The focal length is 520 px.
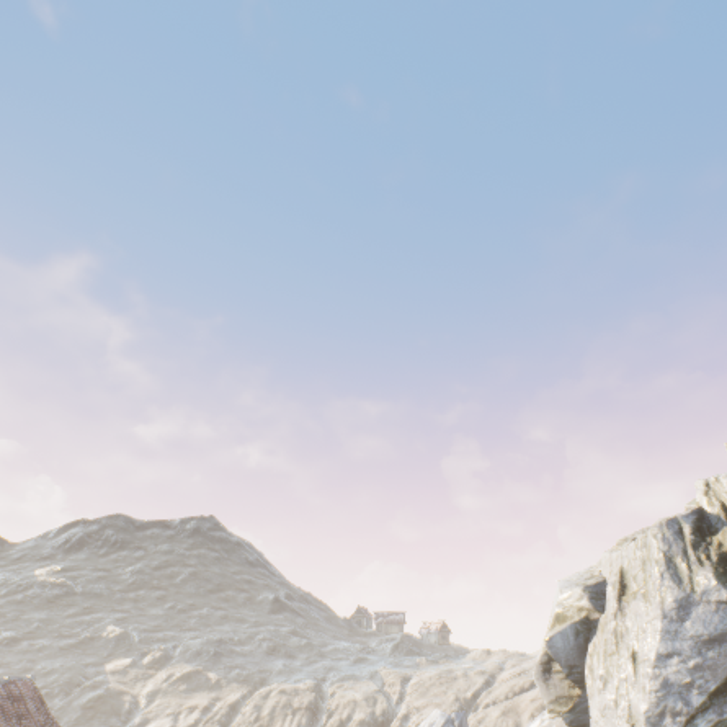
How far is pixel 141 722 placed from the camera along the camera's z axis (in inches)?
2014

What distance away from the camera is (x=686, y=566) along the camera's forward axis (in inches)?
893

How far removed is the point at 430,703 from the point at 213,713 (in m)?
24.1

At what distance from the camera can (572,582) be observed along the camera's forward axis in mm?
32731

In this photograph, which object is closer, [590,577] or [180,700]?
[590,577]

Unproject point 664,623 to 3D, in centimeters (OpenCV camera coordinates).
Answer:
(1313, 1147, 2162)

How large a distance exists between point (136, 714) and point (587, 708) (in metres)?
50.1

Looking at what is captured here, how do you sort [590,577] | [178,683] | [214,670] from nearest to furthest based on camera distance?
[590,577], [178,683], [214,670]

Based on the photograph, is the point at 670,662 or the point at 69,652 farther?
the point at 69,652

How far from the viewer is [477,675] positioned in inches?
2433

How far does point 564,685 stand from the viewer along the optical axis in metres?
30.6

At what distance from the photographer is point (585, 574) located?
3312cm

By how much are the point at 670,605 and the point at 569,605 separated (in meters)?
9.67

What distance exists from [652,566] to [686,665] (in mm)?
4565

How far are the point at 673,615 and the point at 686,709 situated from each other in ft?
11.9

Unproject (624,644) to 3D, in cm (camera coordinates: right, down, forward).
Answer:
(1266, 1374, 2386)

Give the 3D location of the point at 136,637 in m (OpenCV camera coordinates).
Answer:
(-34.44, 42.06, 75.00)

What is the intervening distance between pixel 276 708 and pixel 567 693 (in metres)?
37.3

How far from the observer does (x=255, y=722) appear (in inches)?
2030

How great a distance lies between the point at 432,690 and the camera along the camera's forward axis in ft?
191

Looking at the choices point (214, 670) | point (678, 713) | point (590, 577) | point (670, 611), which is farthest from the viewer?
point (214, 670)

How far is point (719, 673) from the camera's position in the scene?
19.6 m

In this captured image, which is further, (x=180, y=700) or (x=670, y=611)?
(x=180, y=700)
